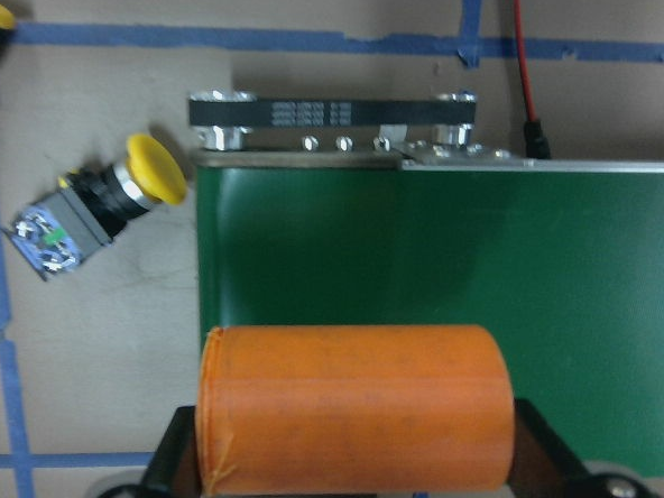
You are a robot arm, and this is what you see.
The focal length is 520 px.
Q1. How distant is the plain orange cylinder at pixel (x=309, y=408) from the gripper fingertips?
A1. 39 millimeters

